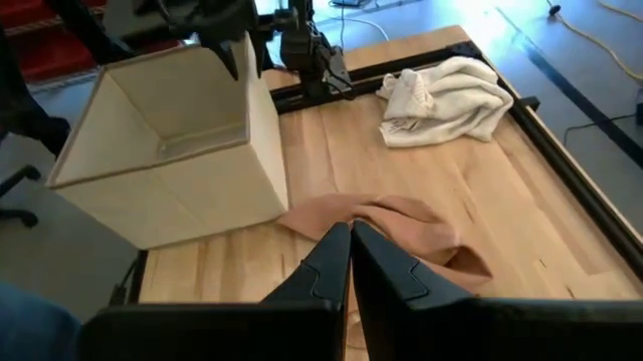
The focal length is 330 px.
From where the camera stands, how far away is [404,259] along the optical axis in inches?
3.00

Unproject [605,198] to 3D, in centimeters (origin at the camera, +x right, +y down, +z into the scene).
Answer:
(42.8, 2.5, 48.5)

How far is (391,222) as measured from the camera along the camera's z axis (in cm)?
47.7

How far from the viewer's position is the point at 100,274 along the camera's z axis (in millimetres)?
1467

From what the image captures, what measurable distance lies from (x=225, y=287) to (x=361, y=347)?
22.8 centimetres

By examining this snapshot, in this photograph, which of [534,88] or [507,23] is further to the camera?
[507,23]

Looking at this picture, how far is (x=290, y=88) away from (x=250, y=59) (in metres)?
0.246

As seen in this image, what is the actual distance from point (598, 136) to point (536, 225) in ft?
4.961

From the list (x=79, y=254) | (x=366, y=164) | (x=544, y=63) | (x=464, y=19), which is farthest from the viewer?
(x=464, y=19)

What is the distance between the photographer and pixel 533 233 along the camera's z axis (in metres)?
0.490

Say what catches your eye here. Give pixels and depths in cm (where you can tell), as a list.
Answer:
- pink towel (402, 225): 47.6 cm
- bin (171, 149)

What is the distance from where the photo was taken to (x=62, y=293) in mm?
1438

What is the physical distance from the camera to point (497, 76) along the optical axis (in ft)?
2.135

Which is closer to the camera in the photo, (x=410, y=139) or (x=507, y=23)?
(x=410, y=139)

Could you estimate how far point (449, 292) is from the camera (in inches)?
2.41

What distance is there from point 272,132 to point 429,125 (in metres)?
0.304

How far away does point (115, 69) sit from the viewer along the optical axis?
0.613 m

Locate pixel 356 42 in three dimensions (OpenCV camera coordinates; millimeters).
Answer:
(261, -1054, 2459)
